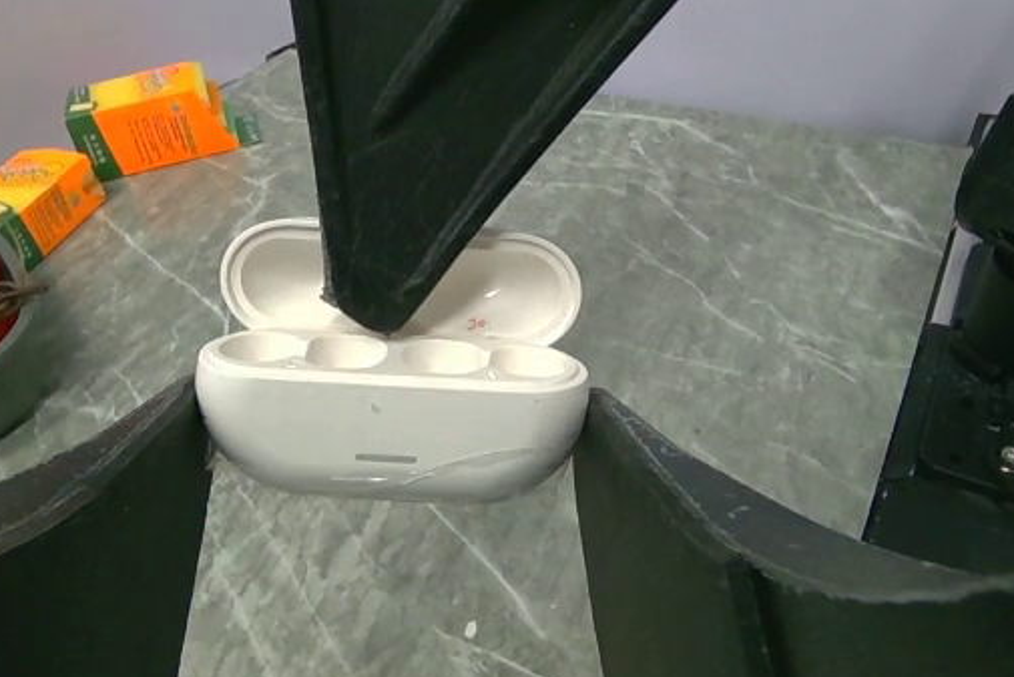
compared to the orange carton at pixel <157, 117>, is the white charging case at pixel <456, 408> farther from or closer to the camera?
Closer
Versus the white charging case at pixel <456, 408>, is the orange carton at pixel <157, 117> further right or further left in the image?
Left
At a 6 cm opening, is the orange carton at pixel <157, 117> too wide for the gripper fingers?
Yes
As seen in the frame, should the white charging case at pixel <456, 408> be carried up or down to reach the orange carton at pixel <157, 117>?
Up
